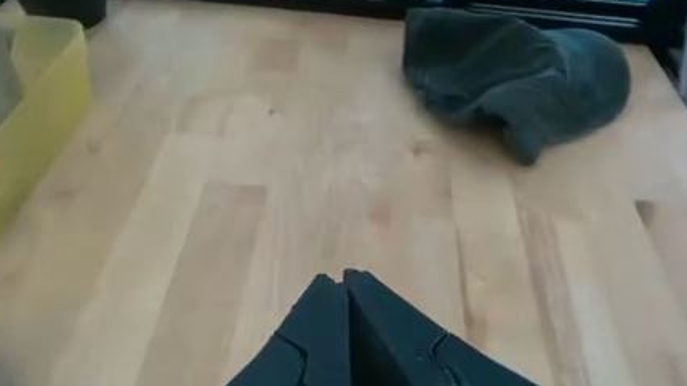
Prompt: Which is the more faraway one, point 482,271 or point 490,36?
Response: Point 490,36.

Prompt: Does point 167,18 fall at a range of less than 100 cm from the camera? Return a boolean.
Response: True

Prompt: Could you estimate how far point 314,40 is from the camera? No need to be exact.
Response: Roughly 55 cm.

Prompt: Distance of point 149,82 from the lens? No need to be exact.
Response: Roughly 48 cm.

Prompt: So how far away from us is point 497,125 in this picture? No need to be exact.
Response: Roughly 47 cm.

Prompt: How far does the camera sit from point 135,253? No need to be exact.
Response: Roughly 34 cm.

